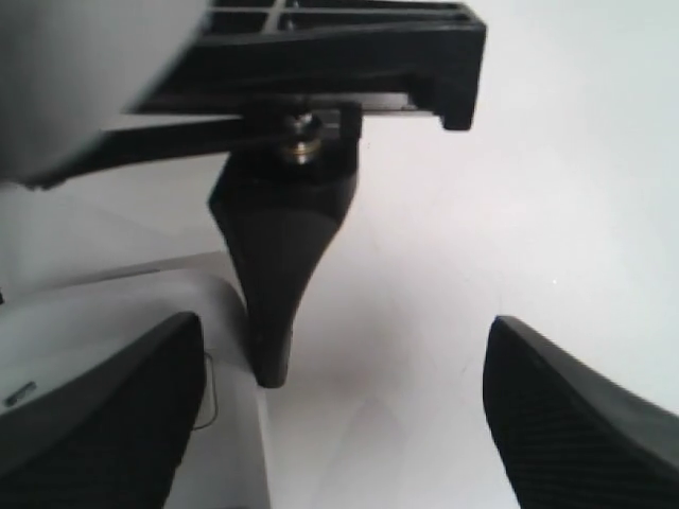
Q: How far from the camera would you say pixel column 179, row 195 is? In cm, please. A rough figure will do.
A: 17 cm
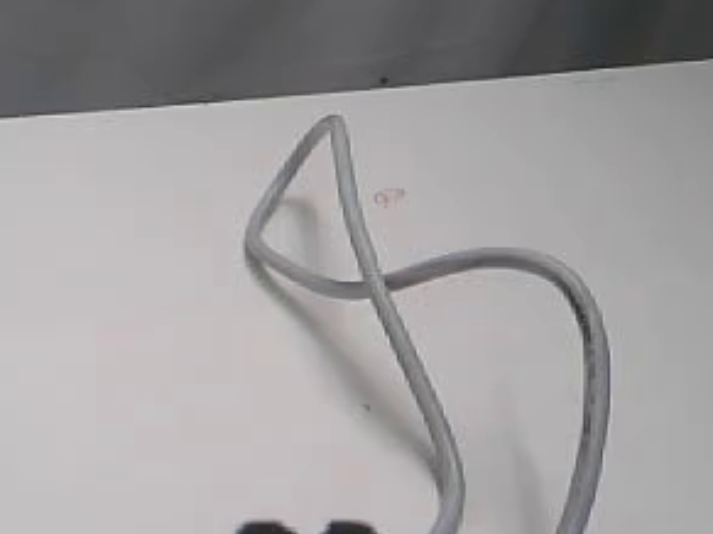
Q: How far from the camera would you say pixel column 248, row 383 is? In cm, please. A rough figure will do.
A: 45 cm
